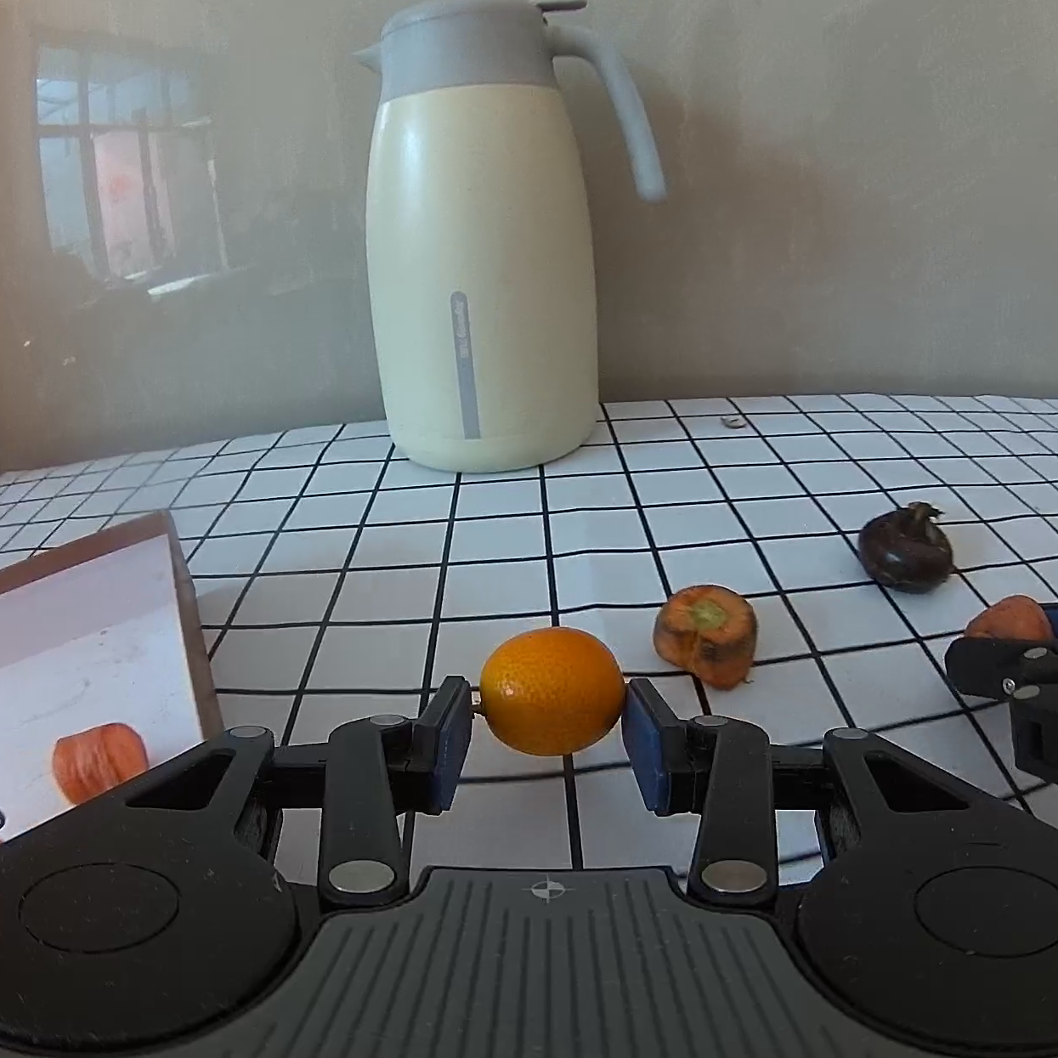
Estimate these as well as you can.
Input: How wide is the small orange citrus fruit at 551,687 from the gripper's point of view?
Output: 3.3cm.
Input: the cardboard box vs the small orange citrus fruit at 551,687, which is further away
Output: The cardboard box.
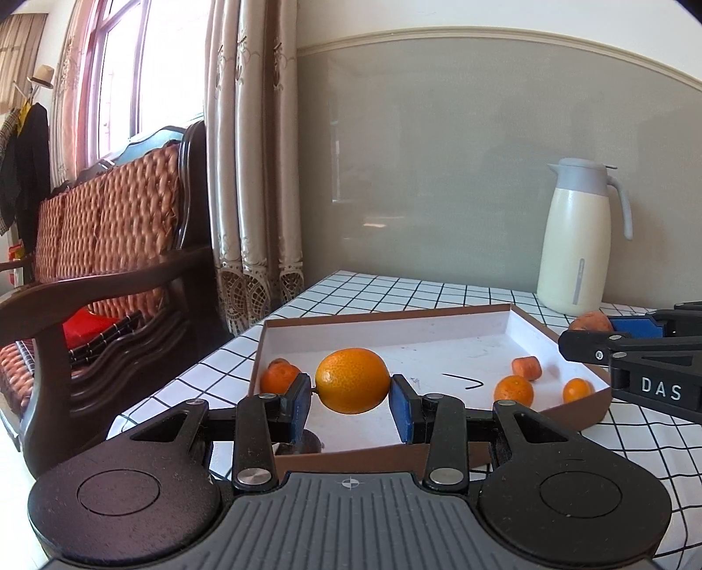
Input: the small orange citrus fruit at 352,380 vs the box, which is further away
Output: The box.
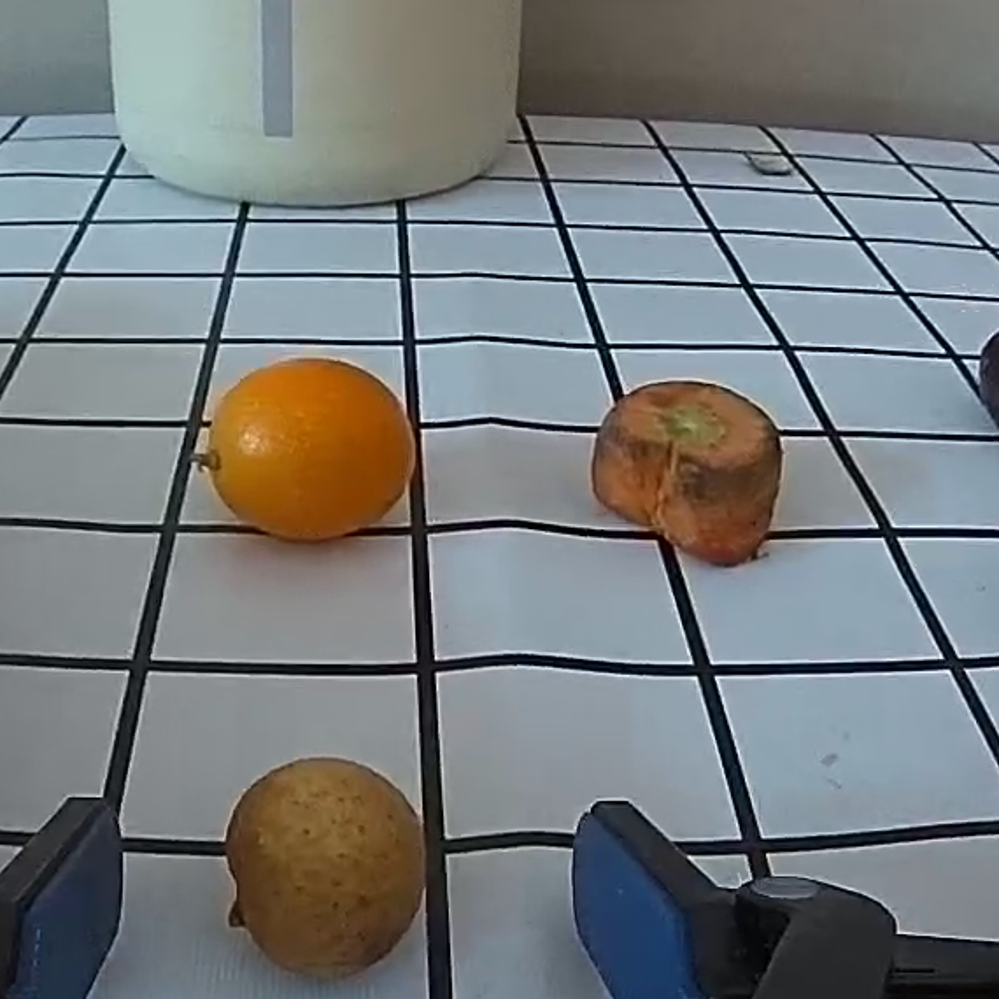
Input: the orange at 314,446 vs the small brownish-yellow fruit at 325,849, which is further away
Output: The orange.
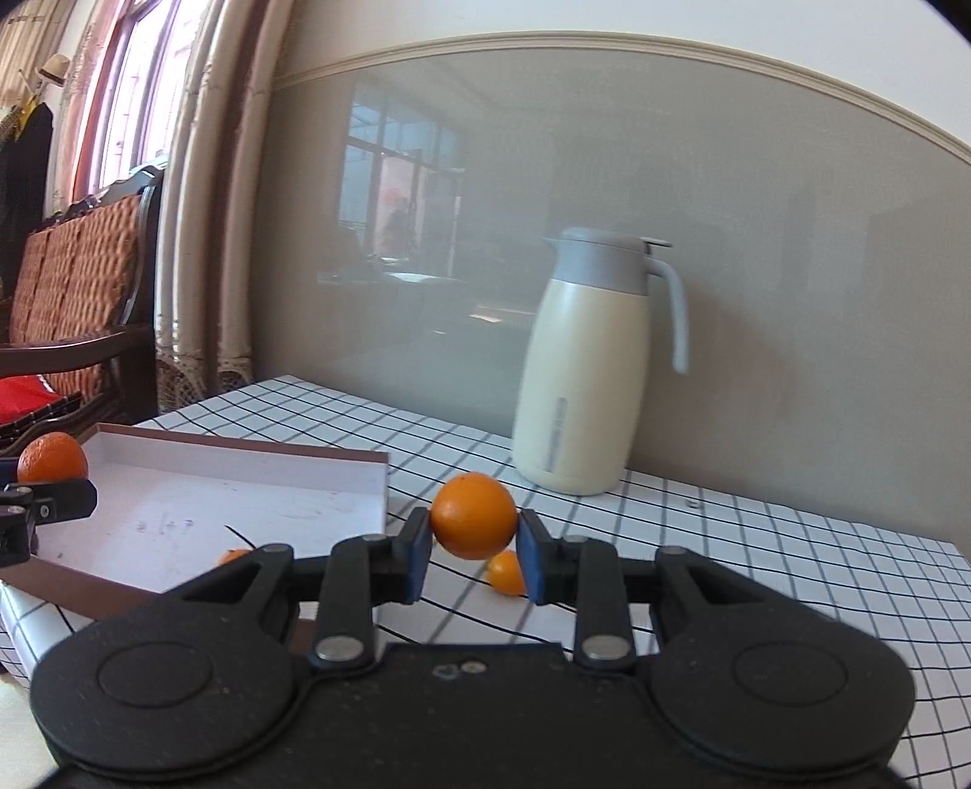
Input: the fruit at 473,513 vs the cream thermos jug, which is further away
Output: The cream thermos jug.
